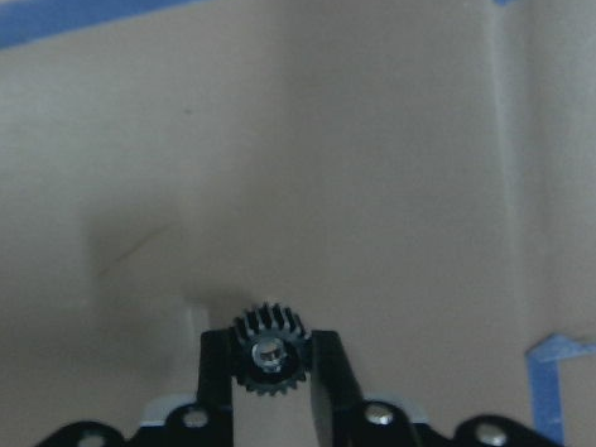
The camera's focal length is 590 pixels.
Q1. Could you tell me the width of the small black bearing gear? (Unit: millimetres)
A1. 19 mm

